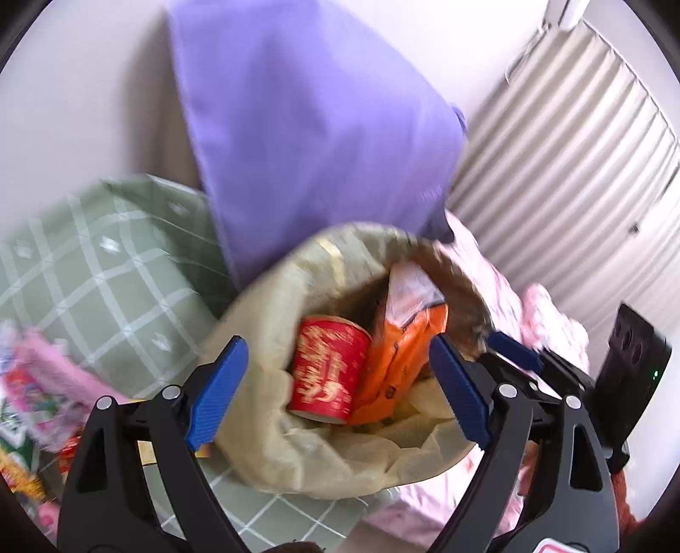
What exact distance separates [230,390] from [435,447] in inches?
5.90

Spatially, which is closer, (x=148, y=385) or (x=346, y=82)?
(x=148, y=385)

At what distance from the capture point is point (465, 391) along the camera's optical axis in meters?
0.08

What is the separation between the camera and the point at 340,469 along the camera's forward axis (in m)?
0.12

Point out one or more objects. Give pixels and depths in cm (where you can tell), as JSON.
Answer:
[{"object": "red paper cup", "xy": [332, 374], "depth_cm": 19.5}, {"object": "purple pillow", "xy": [306, 127], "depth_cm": 19.5}, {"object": "green checked cloth", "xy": [106, 277]}, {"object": "yellow trash bag", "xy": [264, 297], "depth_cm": 16.2}, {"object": "orange snack packet", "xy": [404, 353], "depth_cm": 18.3}]

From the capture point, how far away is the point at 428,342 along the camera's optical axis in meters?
0.19

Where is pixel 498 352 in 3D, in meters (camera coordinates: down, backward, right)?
(0.068, -0.187, 0.139)

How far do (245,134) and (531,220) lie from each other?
1.98 metres

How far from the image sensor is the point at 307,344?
0.21 meters

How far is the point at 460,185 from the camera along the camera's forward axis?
5.617ft

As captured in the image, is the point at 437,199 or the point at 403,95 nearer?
the point at 403,95

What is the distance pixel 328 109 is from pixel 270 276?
0.15 metres

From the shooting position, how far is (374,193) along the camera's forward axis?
0.31 metres

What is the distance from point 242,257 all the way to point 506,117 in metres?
1.93

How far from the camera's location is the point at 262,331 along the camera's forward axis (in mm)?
154

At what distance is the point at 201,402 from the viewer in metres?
0.07

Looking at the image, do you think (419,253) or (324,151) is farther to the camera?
(419,253)

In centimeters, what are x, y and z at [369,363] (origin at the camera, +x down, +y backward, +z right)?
(7.3, -20.3, 2.7)
